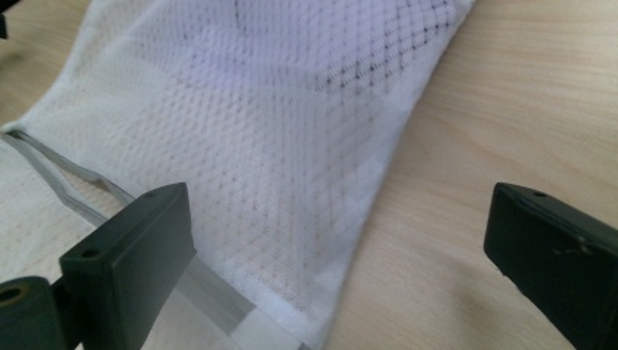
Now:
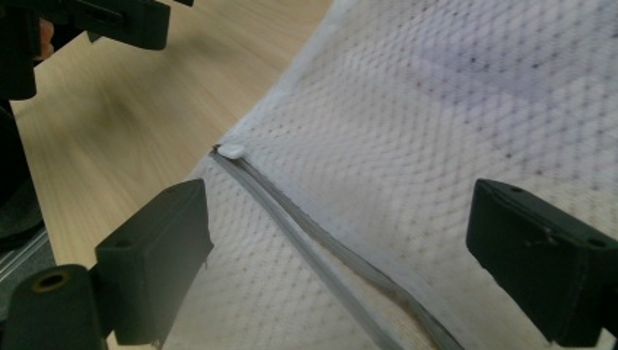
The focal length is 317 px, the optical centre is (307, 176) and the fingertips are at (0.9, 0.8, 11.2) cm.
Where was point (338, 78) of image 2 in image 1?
[100, 65]
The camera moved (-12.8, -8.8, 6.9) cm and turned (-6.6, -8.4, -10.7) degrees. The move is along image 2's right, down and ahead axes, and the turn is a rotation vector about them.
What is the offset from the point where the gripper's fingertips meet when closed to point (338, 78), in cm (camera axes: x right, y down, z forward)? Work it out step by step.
In image 1: (100, 65)
Lens distortion: small
Corrected for the turn = (100, 65) rotated by (6.6, 8.4, 10.7) degrees = (178, 0)
Disparity in x = 178 − 338 = -160 px
Pixels from centre = 178 − 307 = -129 px
Depth = (focal length × move right − pixels from centre × move ahead) / disparity = (317 × (-12.8) − (-129) × 6.9) / (-160) = (-4057.6 − (-890.1)) / (-160) = -3167.5 / (-160) = 19.8 cm
Right of the camera = (x − centre x) × depth / focal length = (338 − 307) × 19.8 / 317 = 1.9 cm
Down from the camera = (y − centre y) × depth / focal length = (78 − 176) × 19.8 / 317 = -6.1 cm
Offset = (right, down, depth) − fingertips = (1.9, -6.1, 19.8) − (0.9, 0.8, 11.2) = (1.0, -6.9, 8.6) cm
Is that point where the fingertips would close? no
